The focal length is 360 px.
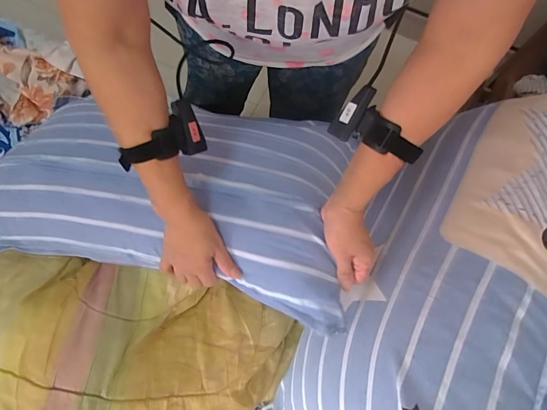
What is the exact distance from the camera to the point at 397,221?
0.568 metres

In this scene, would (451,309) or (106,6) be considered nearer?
(106,6)

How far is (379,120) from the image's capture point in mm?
427

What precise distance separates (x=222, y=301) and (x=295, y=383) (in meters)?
0.192

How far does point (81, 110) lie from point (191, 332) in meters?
0.502

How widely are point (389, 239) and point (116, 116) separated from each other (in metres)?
0.417

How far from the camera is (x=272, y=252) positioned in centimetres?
48.6

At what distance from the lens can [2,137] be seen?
2.709 ft

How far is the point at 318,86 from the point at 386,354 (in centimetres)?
44.9

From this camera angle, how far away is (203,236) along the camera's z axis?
462 mm

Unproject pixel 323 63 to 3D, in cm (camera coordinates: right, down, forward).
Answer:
(7.7, -22.3, 57.2)

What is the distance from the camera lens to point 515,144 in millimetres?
525

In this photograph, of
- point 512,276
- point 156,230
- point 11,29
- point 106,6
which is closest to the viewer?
point 106,6

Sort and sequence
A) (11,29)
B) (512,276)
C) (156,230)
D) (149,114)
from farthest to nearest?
(11,29)
(156,230)
(512,276)
(149,114)

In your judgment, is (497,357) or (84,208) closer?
(497,357)

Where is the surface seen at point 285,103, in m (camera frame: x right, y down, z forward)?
(0.023, -0.210, 0.744)

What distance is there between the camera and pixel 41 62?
78.5 cm

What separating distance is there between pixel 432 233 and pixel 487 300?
0.352 ft

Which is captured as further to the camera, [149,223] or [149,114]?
[149,223]

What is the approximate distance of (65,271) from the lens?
699mm

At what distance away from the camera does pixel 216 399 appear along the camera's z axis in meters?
0.617

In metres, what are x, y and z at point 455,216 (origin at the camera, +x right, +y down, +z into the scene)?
(0.246, 0.016, 0.507)

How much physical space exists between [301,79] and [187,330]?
50.3 centimetres
